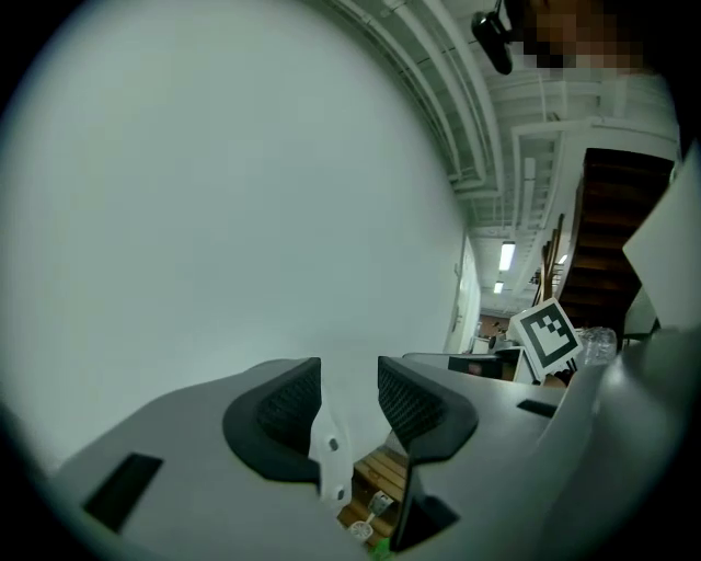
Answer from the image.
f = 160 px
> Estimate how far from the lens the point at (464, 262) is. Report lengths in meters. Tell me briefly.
Relative to the camera, the point at (464, 262) sits at a depth of 1.835 meters.
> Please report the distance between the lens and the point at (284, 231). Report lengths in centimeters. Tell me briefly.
The depth of the point at (284, 231) is 36.6 centimeters.
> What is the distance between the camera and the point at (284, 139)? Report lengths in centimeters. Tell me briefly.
The camera sees the point at (284, 139) at a depth of 33.0 centimeters.
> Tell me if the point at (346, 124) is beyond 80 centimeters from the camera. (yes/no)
no
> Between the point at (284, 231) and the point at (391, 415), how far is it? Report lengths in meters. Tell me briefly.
distance from the point at (391, 415) to the point at (284, 231) is roughly 0.386 meters
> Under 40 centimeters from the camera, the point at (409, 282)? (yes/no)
no
